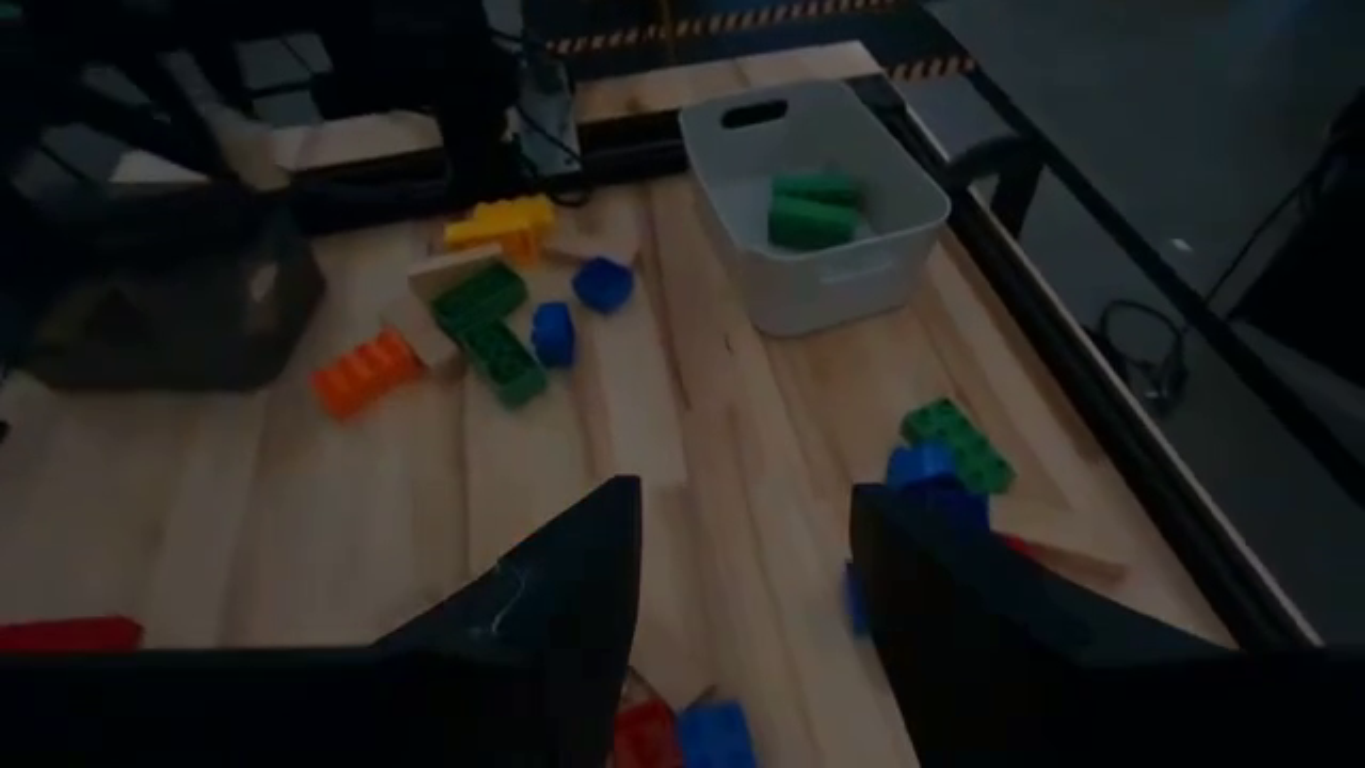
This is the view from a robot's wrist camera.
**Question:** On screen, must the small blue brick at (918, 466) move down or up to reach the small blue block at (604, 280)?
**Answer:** up

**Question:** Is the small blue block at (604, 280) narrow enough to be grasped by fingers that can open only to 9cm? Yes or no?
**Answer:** yes

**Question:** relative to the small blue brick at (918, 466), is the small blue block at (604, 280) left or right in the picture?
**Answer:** left

